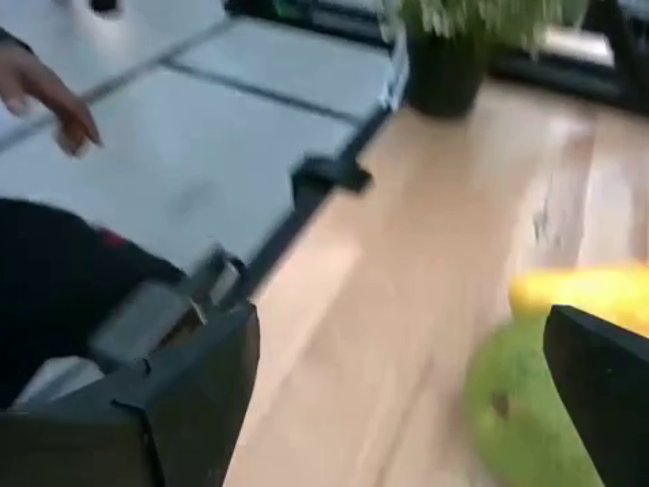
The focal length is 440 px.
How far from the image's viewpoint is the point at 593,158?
378 millimetres

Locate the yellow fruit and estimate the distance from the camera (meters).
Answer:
[627,305], 0.215 meters

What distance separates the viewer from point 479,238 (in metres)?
0.313

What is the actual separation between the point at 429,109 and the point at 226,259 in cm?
25.6

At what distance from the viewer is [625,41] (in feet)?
1.282

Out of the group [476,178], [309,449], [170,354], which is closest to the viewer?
[170,354]

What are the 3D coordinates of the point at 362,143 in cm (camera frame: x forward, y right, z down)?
(39.3, 3.5, -9.0)

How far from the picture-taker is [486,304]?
0.275 metres

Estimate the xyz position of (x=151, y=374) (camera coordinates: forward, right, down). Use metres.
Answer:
(0.070, -0.027, 0.020)

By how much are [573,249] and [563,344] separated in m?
0.251

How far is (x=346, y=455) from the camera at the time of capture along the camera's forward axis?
216 mm

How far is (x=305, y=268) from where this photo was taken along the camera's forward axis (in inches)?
11.70

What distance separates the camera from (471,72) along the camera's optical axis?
373 mm

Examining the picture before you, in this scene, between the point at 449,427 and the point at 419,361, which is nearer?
the point at 449,427

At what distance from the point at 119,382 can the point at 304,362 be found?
19.0 cm

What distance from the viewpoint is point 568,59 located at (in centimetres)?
46.4

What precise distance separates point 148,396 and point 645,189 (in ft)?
1.372

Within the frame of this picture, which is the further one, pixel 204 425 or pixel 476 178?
pixel 476 178
